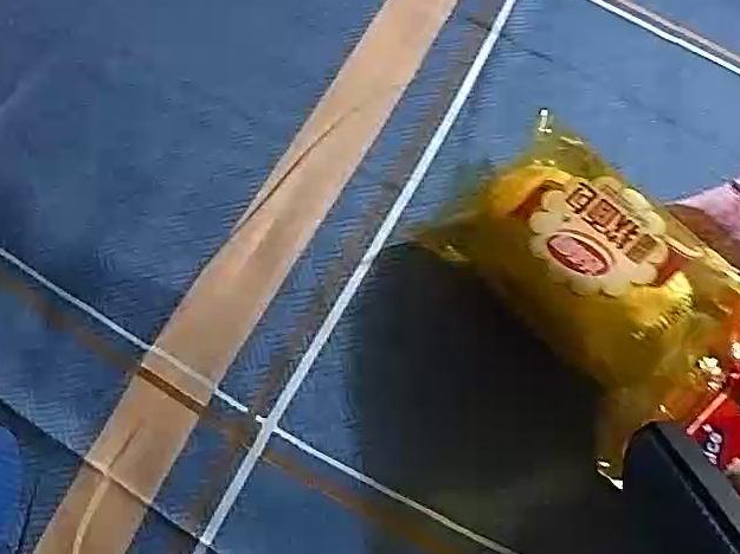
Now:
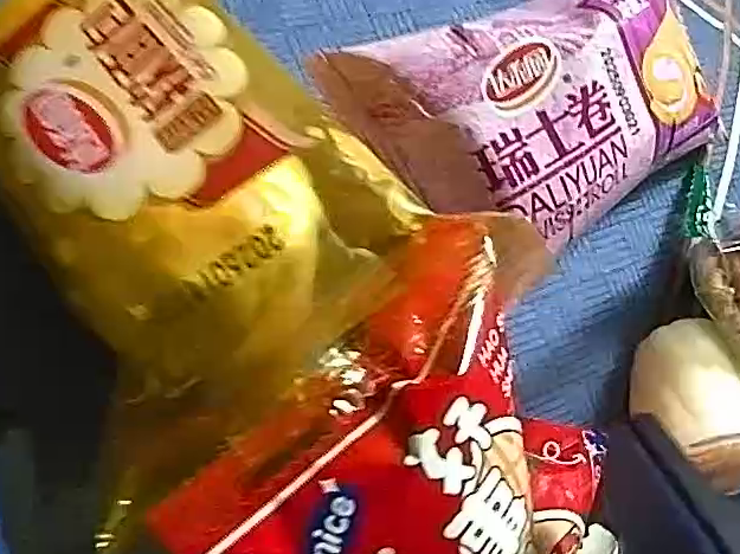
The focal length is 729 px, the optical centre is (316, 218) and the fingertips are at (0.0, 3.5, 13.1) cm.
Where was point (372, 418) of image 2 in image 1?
[724, 394]
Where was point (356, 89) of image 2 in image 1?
[689, 225]
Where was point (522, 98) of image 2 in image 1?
out of view
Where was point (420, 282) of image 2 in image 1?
[738, 324]
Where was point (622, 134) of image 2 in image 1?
out of view
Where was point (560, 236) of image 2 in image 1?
out of view
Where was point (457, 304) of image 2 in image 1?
out of view
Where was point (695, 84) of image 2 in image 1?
out of view
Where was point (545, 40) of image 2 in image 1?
out of view
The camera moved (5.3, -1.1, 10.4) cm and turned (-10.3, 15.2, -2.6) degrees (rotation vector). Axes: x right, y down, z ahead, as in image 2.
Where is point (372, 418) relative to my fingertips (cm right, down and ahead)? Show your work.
Match in image 1: (724, 394)
Lens distortion: too large to triangulate
Depth ≈ 10.2 cm
Right of the camera = (x - centre x) * depth / focal length = (372 - 316) * 10.2 / 729 = 0.8 cm
Down from the camera = (y - centre y) * depth / focal length = (418 - 218) * 10.2 / 729 = 2.8 cm
Offset = (right, down, depth) - fingertips = (0.8, 2.8, 10.2) - (0.0, 3.5, 13.1) = (0.8, -0.7, -2.9) cm
Between the fingers? maybe
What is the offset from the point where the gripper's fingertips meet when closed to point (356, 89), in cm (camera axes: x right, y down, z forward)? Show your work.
Match in image 1: (689, 225)
Lens distortion: too large to triangulate
Depth ≈ 13.7 cm
Right of the camera = (x - centre x) * depth / focal length = (356 - 316) * 13.7 / 729 = 0.8 cm
Down from the camera = (y - centre y) * depth / focal length = (89 - 218) * 13.7 / 729 = -2.4 cm
Offset = (right, down, depth) - fingertips = (0.8, -2.4, 13.7) - (0.0, 3.5, 13.1) = (0.8, -5.9, 0.6) cm
Between the fingers? no
